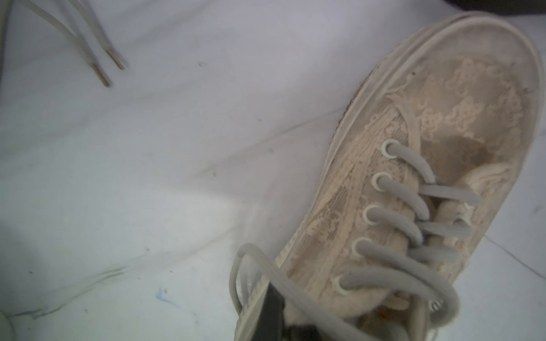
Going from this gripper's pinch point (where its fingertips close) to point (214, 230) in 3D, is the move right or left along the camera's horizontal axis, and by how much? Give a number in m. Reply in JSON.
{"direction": "left", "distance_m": 0.050}

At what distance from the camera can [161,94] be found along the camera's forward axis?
0.141m

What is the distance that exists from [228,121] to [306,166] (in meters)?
0.064

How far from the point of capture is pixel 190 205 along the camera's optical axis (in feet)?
0.475

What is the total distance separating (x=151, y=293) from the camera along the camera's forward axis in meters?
0.151

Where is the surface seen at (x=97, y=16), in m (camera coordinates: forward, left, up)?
(0.140, 0.133, 0.105)

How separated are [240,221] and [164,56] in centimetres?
12.6

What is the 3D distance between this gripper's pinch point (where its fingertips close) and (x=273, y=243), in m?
0.049

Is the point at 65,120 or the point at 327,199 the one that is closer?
the point at 327,199

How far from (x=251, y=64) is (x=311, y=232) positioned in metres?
0.114

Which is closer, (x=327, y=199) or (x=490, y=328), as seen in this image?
(x=327, y=199)

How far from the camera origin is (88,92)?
14.3cm

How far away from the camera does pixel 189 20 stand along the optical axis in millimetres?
136

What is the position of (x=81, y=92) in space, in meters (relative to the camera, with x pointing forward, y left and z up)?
(0.143, 0.148, 0.055)

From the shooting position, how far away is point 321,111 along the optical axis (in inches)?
5.32

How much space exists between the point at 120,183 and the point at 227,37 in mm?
130

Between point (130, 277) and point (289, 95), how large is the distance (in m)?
0.180

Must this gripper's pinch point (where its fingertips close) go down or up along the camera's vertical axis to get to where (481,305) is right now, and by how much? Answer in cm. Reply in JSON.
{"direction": "down", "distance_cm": 4.3}

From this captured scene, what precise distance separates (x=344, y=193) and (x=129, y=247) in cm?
16.6

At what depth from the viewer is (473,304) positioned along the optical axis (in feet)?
0.462

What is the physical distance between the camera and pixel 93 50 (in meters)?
0.141

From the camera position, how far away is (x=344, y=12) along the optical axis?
13.0 centimetres

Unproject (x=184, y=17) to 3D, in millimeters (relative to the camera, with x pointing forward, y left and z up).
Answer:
(137, 68, 102)

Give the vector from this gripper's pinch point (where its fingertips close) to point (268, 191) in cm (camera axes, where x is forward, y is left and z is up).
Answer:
(4.7, 0.8, 3.6)
